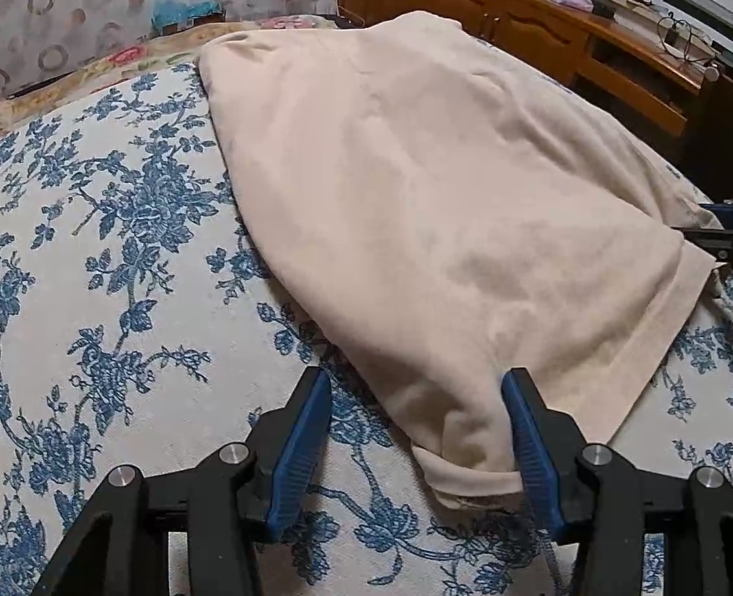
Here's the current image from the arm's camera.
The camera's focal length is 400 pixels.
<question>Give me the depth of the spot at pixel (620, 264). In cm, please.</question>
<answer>The spot at pixel (620, 264) sits about 15.3cm away.</answer>
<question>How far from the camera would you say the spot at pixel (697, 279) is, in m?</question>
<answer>Roughly 0.152m.</answer>
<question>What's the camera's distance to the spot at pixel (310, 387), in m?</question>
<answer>0.111m.</answer>
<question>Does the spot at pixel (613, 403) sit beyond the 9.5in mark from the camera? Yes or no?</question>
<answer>no</answer>
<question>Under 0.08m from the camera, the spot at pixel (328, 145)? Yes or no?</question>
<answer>no</answer>
